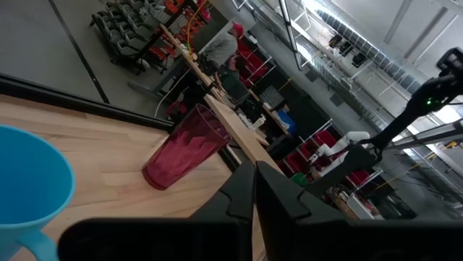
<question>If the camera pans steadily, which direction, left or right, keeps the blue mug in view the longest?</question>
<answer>Left</answer>
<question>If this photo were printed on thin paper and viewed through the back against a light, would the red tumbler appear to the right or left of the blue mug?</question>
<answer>Left</answer>
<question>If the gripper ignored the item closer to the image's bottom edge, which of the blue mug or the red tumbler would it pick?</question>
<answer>The red tumbler</answer>
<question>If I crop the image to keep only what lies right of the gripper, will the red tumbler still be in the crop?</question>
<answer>No</answer>
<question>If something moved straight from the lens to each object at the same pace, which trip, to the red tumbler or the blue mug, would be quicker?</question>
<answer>The blue mug</answer>
